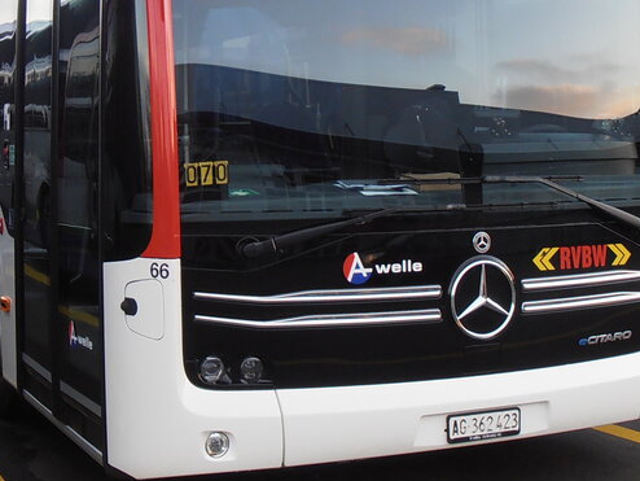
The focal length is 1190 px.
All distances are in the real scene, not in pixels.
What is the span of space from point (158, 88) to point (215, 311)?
32.1 inches

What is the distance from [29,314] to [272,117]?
6.26 feet

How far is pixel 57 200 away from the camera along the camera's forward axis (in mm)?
4955

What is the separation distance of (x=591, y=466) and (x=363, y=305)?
2.05 m

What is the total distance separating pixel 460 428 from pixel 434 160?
1.02 meters

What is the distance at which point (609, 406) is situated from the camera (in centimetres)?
500

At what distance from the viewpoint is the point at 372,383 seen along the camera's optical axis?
14.7 ft

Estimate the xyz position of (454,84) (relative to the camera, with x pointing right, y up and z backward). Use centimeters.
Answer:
(52, 61, -461)

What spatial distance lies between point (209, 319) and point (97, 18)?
1.21m

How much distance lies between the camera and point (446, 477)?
18.8ft

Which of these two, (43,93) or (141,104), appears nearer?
(141,104)

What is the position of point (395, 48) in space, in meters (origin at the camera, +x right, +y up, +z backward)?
(0.29, 0.73, -4.51)

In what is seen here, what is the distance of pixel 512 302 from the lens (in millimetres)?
4751

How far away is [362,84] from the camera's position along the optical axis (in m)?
4.43

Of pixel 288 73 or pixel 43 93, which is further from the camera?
pixel 43 93

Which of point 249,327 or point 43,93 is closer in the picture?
point 249,327

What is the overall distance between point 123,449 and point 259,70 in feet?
4.75

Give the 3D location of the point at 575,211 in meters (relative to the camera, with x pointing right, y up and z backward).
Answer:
(1.03, 0.12, -4.87)

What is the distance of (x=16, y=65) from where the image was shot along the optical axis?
5.66 m

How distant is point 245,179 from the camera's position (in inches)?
168

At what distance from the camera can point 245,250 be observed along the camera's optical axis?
4.25 m
